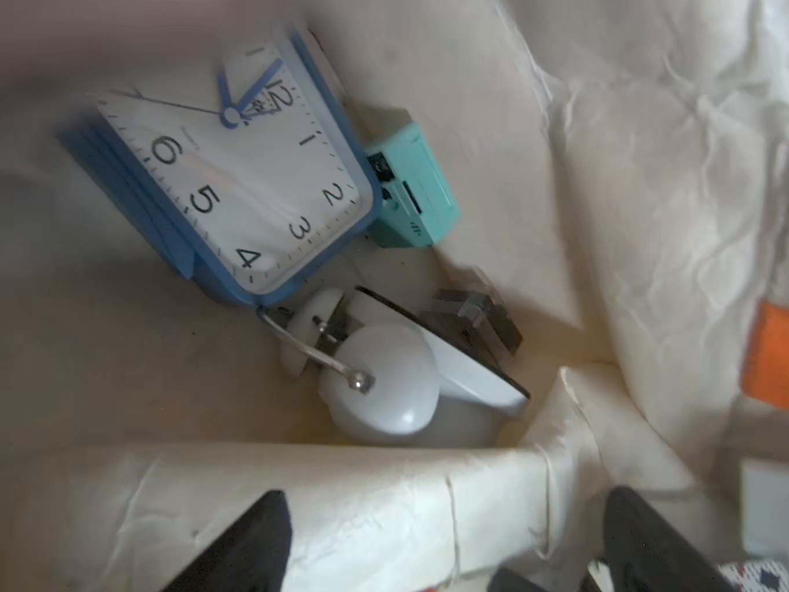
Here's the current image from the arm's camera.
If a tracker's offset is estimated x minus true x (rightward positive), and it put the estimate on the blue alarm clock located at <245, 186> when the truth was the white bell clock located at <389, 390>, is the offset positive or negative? negative
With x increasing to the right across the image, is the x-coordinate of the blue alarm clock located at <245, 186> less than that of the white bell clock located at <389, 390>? yes
